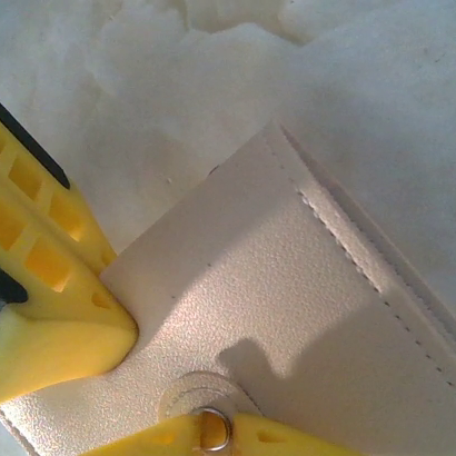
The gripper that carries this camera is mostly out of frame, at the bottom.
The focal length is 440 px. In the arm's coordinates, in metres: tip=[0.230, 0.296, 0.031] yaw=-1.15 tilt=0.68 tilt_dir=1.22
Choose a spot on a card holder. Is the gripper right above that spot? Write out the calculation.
Card holder: at (326, 323)
Where the gripper would land: (220, 435)
Gap right in the picture ≈ 0.024 m
Gap up in the picture ≈ 0.026 m
Picture right, in the arm's axes = (cos(yaw), sin(yaw)) = (cos(-1.15), sin(-1.15)) = (0.408, -0.913)
Picture up, in the arm's axes = (-sin(yaw), cos(yaw)) = (0.913, 0.408)
Move = gap right * picture right + gap up * picture up = 0.024 * (0.408, -0.913) + 0.026 * (0.913, 0.408) = (0.034, -0.011) m
Target = tip + move = (0.230, 0.296) + (0.034, -0.011) = (0.264, 0.285) m
Length of the move = sqrt(0.034^2 + (-0.011)^2) = 0.036 m
Lined up (within 0.02 m)? 0.036 >= 0.02, so no
